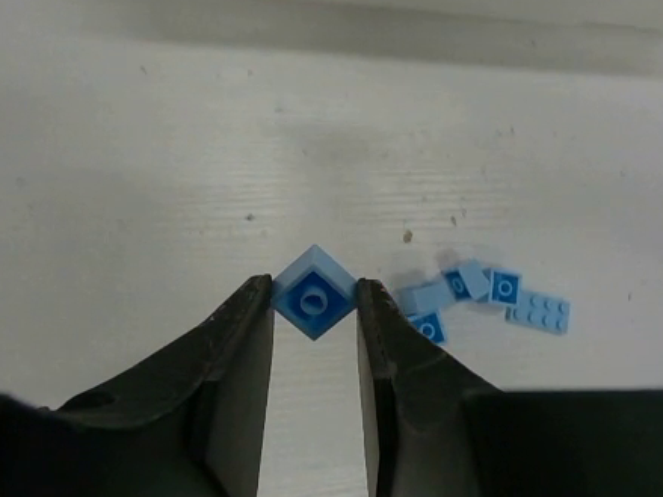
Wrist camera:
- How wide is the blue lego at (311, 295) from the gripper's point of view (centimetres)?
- About 1.9 centimetres.
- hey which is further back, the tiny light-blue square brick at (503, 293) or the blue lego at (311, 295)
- The tiny light-blue square brick.
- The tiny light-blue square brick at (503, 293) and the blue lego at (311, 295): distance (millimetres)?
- About 136 millimetres.
